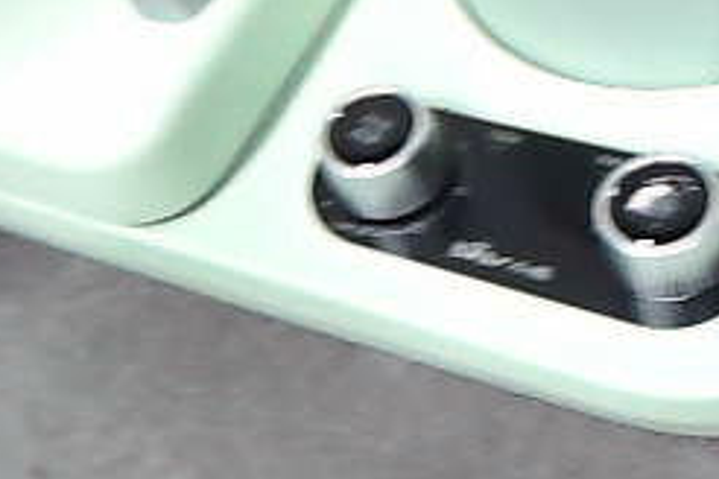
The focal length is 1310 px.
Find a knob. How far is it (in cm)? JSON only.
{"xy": [662, 208], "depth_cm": 32.5}
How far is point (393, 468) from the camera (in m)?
0.389
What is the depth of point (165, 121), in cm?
37.0
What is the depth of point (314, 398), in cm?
41.0
